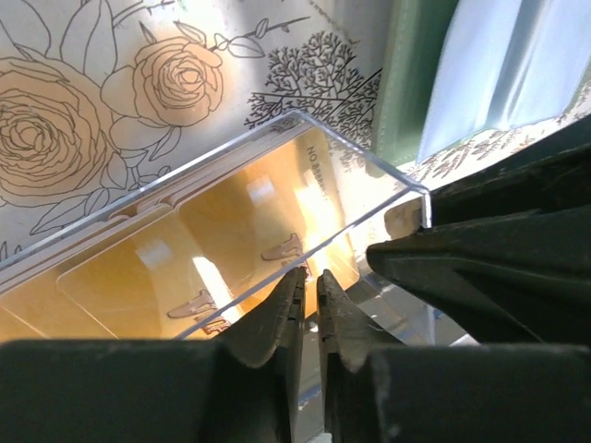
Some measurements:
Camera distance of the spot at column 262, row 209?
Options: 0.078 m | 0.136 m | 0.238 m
0.136 m
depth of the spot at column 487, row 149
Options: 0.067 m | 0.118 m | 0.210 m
0.210 m
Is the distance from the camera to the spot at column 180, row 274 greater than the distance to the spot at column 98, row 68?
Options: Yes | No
Yes
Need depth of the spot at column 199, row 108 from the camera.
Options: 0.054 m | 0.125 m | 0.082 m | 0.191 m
0.125 m
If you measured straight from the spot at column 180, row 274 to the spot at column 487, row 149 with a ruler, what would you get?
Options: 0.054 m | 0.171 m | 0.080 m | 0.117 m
0.171 m
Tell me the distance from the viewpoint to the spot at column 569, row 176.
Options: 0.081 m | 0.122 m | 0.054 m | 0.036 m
0.081 m
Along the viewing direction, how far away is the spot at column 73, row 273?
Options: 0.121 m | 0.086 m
0.121 m
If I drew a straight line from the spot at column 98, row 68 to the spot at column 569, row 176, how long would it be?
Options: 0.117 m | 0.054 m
0.117 m
